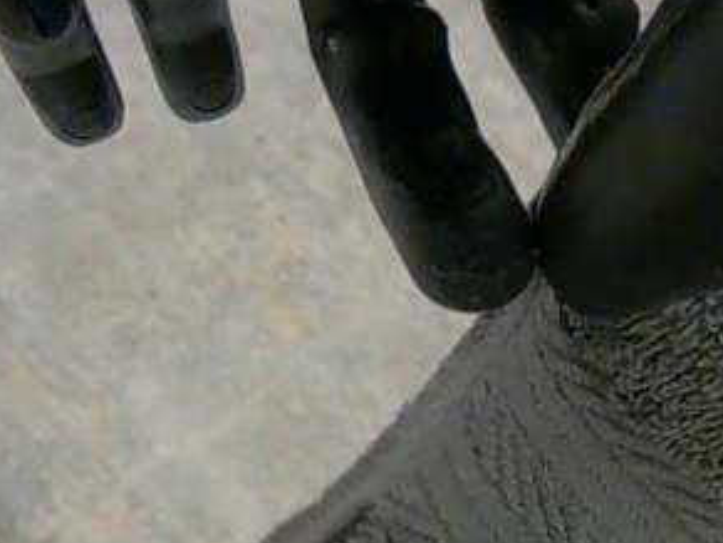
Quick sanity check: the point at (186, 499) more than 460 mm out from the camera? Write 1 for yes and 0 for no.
1
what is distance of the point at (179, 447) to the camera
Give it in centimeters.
71.0 cm
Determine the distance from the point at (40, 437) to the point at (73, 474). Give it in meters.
0.034 m
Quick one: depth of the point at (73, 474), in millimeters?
702 mm
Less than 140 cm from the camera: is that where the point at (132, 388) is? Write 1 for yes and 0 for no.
1
